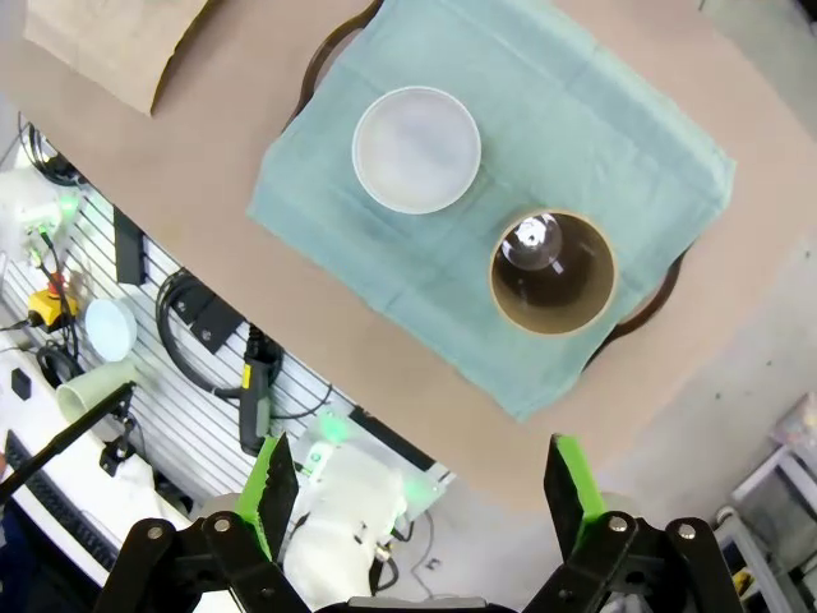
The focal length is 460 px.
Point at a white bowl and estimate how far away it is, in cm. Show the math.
Pixel: (415, 143)
Endpoints: (352, 150), (480, 150)
Span in pixels = 480 - 352 = 128 px
Actual span ~ 11.3 cm
Depth = focal length * actual span / span in pixels = 460 * 11.3 / 128 = 40.6 cm
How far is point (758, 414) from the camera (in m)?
1.285
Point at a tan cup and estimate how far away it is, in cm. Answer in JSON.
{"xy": [554, 273], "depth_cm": 42.8}
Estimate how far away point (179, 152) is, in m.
0.471
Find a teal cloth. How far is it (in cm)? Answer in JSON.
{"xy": [582, 139], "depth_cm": 40.4}
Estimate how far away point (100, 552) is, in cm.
88.6
